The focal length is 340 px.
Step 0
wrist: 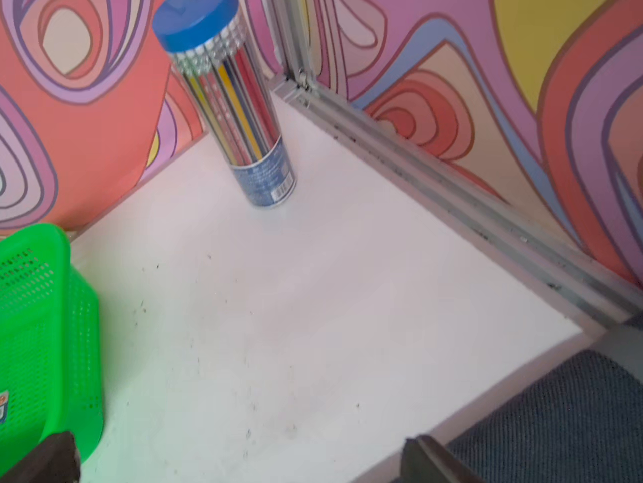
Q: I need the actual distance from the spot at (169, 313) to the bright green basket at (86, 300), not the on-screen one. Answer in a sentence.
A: A string stretched from the spot at (169, 313) to the bright green basket at (86, 300) would measure 98 millimetres.
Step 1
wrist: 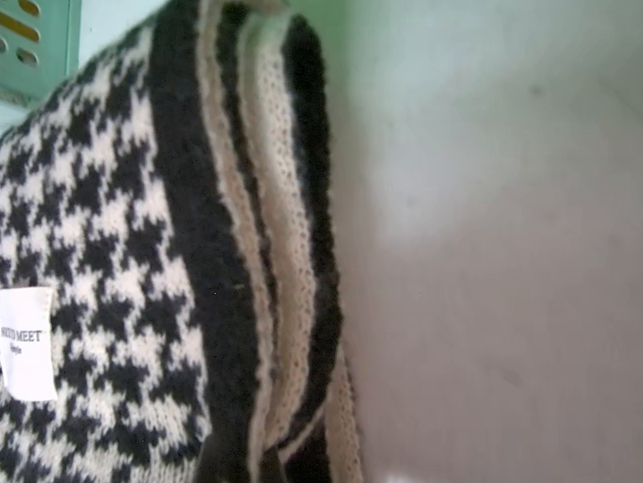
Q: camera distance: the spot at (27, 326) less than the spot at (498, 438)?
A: no
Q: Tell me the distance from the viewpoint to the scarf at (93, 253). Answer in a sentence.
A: The scarf at (93, 253) has a depth from the camera of 104 millimetres.
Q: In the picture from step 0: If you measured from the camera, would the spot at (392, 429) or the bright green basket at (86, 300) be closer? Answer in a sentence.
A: Between the spot at (392, 429) and the bright green basket at (86, 300), the one that comes first in depth is the spot at (392, 429).
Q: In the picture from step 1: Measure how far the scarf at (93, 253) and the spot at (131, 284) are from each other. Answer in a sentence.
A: Measured in 3D, the distance from the scarf at (93, 253) to the spot at (131, 284) is 23 millimetres.
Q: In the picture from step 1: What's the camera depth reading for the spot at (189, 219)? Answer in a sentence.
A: The estimated depth of the spot at (189, 219) from the camera is 86 millimetres.
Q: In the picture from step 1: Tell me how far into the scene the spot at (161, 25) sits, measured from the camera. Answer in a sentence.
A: Looking through the camera, the spot at (161, 25) is about 88 millimetres away.
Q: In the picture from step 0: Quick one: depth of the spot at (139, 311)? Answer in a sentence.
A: Seen from the camera, the spot at (139, 311) lies at a depth of 362 millimetres.
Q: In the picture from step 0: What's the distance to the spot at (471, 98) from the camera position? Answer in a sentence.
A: Looking through the camera, the spot at (471, 98) is about 352 millimetres away.
